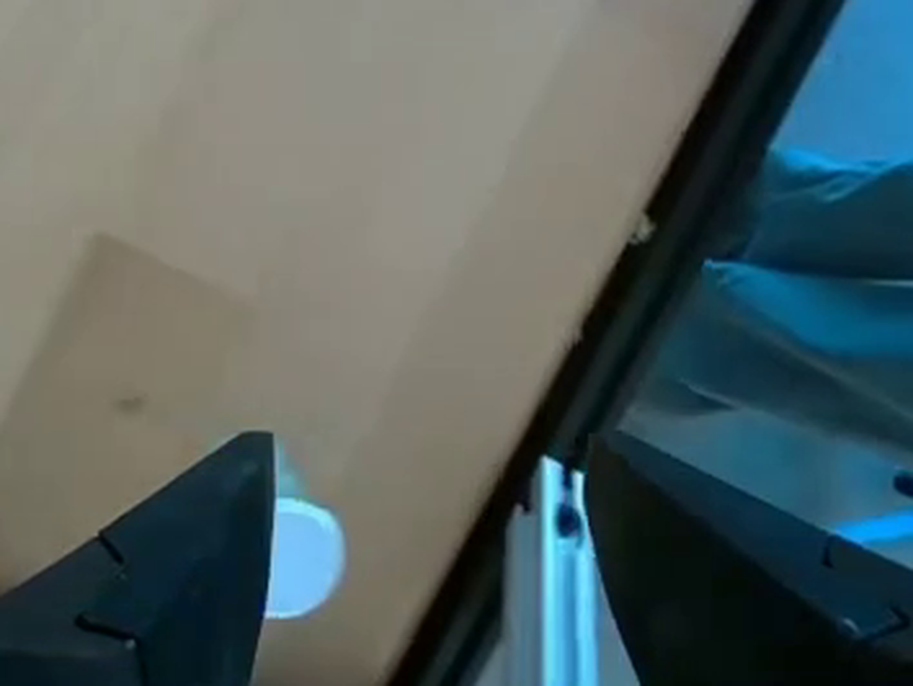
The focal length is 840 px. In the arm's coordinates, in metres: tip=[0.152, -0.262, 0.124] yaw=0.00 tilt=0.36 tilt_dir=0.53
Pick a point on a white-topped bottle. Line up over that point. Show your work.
White-topped bottle: at (303, 553)
Where the gripper would land: (235, 317)
Gap right in the image ≈ 0.003 m
Gap up in the image ≈ -0.046 m
Image right, in the arm's axes = (cos(yaw), sin(yaw)) = (cos(0.00), sin(0.00)) = (1.000, 0.000)
Image up, in the arm's axes = (-sin(yaw), cos(yaw)) = (0.000, 1.000)
Move = gap right × image right + gap up × image up = 0.003 × (1.000, 0.000) + (-0.046) × (0.000, 1.000) = (0.003, -0.046) m
Target = tip + move = (0.152, -0.262) + (0.003, -0.046) = (0.155, -0.308) m
Length of the move = √(0.003² + (-0.046)²) = 0.046 m
Lined up to begin with (within 0.02 m)? 0.046 ≥ 0.02, so no
